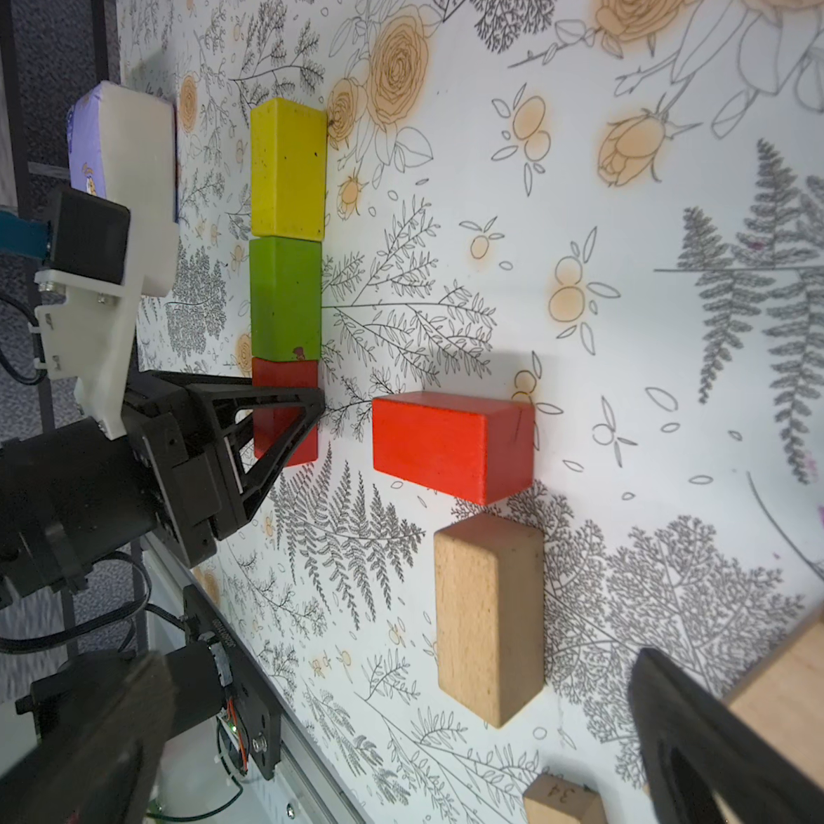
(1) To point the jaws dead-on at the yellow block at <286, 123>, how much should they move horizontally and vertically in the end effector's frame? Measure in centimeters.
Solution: left: 5.5 cm, up: 10.0 cm
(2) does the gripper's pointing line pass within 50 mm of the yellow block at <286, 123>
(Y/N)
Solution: N
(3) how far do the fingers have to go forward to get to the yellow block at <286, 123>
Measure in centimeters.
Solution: approximately 20.3 cm
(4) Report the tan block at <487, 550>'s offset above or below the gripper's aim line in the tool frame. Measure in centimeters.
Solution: down: 2.4 cm
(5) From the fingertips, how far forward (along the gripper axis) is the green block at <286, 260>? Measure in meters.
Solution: approximately 0.191 m
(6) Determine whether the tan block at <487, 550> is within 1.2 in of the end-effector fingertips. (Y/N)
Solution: N
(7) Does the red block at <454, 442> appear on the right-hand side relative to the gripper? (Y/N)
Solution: Y
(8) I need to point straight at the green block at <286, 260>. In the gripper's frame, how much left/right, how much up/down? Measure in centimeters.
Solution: left: 5.9 cm, up: 4.1 cm
